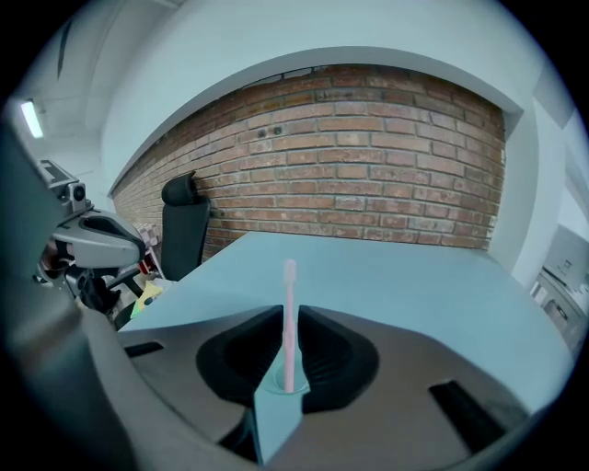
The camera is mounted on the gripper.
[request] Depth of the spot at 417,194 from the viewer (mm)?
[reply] 399 millimetres
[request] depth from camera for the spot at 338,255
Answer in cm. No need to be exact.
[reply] 44 centimetres
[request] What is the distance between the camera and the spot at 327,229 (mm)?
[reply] 561 millimetres
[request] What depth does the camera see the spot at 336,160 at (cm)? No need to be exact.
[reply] 45 centimetres
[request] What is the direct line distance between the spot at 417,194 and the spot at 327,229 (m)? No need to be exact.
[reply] 0.38 metres
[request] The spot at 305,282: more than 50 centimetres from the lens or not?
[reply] no
